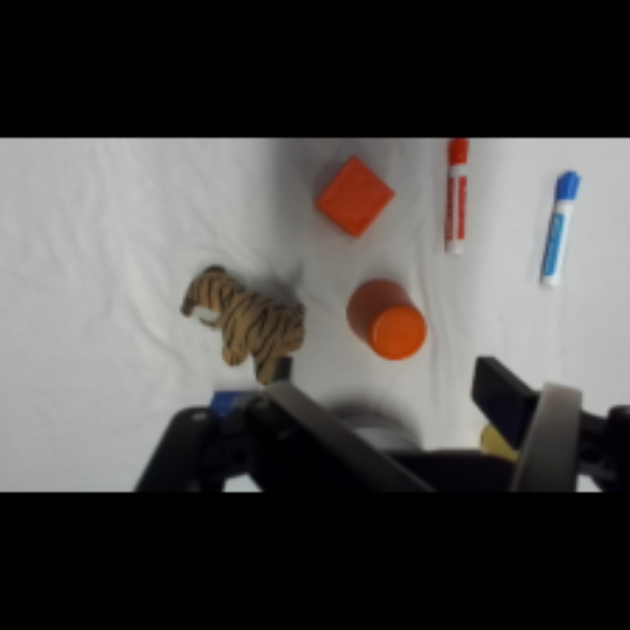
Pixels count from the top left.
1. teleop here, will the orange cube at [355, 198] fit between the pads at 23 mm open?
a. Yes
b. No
b
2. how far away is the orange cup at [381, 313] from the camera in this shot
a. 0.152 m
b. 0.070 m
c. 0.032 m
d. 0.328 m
d
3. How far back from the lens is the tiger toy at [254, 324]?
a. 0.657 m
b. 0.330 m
b
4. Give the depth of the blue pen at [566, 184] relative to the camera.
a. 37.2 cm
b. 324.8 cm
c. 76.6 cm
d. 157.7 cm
a
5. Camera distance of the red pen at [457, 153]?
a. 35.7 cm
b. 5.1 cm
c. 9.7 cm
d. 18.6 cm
a
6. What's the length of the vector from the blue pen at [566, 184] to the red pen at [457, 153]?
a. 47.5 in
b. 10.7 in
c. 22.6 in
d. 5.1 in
d
